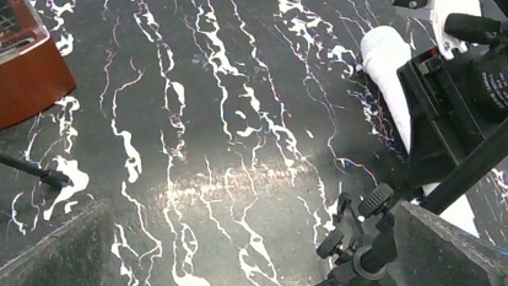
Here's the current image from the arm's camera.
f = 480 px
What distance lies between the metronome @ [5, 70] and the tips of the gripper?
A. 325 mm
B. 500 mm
A
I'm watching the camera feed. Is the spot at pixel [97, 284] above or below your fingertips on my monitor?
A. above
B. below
B
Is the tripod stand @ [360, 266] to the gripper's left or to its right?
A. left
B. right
B
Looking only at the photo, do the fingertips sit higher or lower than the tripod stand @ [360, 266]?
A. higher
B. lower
A
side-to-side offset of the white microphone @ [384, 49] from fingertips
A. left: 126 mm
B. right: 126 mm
B
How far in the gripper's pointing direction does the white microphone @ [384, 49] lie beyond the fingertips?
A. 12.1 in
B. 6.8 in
A
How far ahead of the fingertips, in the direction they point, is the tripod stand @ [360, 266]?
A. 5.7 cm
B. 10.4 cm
A
